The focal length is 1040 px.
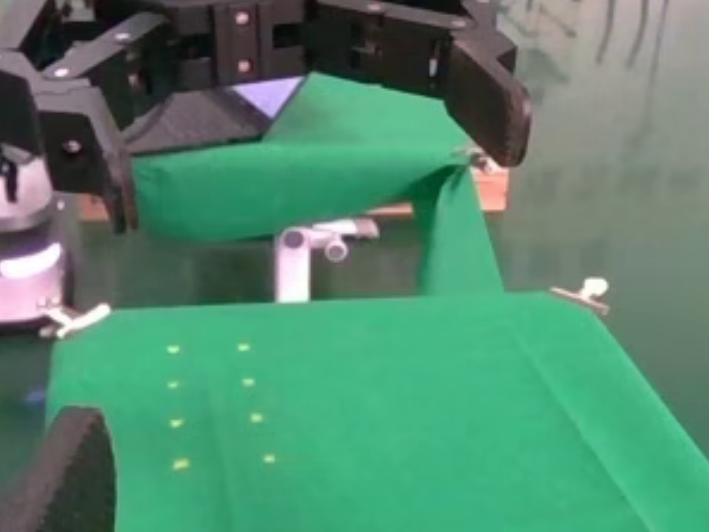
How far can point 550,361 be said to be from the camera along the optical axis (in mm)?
1004

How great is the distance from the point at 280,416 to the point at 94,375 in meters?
0.184

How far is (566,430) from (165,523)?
35.5 cm

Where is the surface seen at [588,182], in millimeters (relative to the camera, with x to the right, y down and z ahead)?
(621, -216, 2788)

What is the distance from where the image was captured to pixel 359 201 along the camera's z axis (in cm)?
152.8

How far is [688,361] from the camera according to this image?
204.9 cm

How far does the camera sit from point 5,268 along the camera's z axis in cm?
197.5

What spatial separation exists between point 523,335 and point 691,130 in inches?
88.49

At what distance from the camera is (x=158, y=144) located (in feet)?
4.936

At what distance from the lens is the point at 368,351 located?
1019 millimetres

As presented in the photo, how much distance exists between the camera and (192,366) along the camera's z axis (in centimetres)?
98.5

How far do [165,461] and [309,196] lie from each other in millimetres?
713

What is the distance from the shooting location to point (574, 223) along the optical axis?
101.83 inches

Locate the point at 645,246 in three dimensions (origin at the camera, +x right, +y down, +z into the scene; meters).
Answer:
(0.688, -0.042, 2.465)

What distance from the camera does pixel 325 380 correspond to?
969mm

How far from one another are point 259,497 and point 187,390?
0.168 metres

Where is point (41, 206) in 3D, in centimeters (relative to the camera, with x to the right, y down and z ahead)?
(-61.4, -11.3, 207.9)

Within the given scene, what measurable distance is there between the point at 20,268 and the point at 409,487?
1.345m
